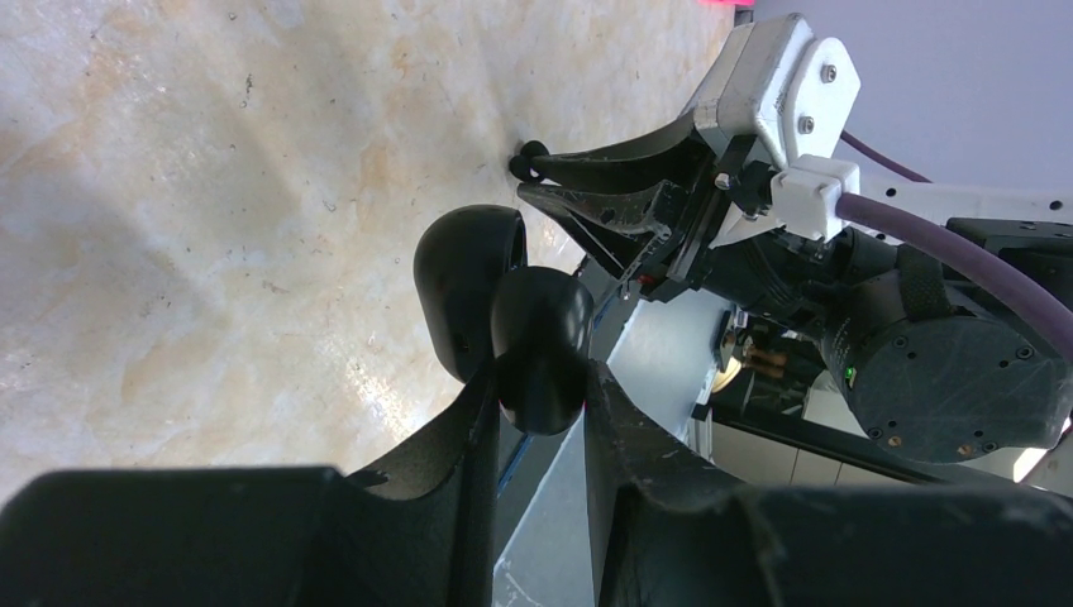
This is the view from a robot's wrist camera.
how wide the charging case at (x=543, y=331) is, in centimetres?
2.1 centimetres
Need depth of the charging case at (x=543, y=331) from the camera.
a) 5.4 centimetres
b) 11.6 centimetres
b
